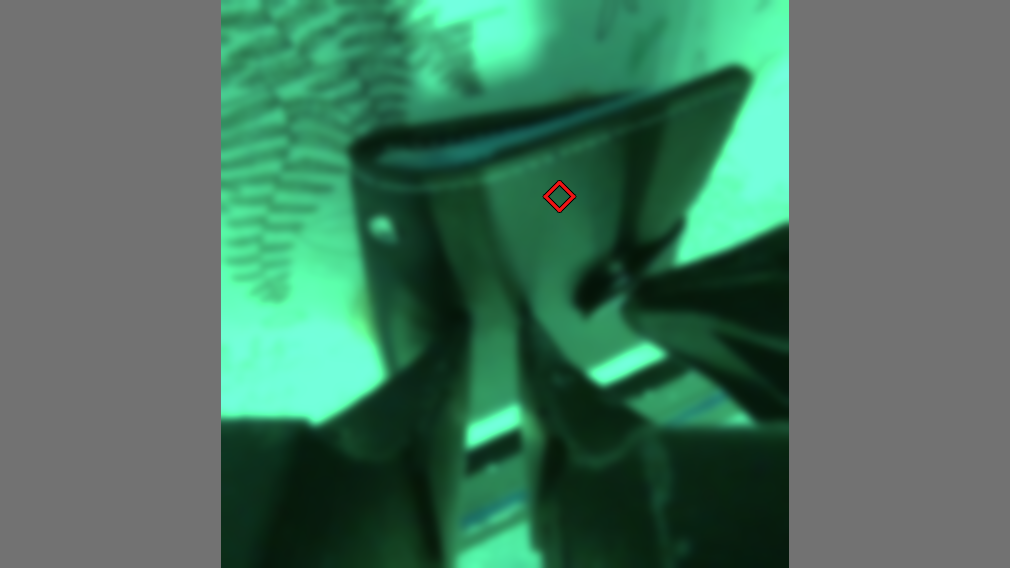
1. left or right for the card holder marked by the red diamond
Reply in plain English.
To grasp the card holder marked by the red diamond, the jaws have to slide right.
